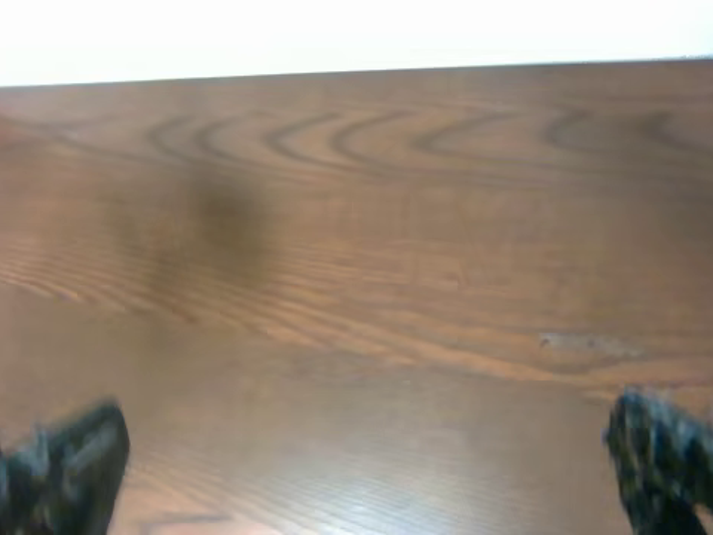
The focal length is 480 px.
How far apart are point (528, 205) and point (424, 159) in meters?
0.125

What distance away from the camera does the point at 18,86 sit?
824mm

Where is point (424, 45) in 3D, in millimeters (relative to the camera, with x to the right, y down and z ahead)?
(78, -254, 548)

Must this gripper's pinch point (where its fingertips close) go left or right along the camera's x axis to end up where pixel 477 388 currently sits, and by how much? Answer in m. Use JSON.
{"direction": "right", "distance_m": 0.112}

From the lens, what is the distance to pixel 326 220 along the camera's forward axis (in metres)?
0.552

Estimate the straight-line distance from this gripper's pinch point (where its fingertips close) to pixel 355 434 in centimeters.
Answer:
39.4

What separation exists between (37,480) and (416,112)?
1.794 feet

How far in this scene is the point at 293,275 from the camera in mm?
543

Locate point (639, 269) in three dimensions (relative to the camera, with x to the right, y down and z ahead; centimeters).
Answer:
(25.7, 0.2, 43.4)

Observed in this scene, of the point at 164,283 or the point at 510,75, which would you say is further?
the point at 164,283

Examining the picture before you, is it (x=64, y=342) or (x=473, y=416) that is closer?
(x=473, y=416)

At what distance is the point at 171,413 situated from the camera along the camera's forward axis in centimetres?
53.7

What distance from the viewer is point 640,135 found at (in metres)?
0.471

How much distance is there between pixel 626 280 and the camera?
0.435 m

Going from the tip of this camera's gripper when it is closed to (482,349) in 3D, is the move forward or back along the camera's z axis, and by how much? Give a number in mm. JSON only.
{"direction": "forward", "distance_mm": 360}

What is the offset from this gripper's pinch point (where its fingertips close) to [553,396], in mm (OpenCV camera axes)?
(174, 79, 330)

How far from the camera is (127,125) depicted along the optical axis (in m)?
0.707

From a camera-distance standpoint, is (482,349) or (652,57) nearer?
(482,349)

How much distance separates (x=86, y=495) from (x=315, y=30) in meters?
0.572

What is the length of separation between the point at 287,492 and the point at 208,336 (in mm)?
192

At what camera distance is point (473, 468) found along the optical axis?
426mm

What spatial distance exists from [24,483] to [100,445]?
0.71 inches

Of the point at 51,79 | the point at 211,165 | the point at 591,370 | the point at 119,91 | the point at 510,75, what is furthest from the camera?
the point at 51,79

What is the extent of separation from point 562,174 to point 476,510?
0.328 m

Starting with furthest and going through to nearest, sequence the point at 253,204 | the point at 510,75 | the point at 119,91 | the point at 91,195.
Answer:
1. the point at 119,91
2. the point at 91,195
3. the point at 253,204
4. the point at 510,75

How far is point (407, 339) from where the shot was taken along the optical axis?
0.481m

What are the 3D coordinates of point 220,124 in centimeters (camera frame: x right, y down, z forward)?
(-18.3, -19.3, 64.9)
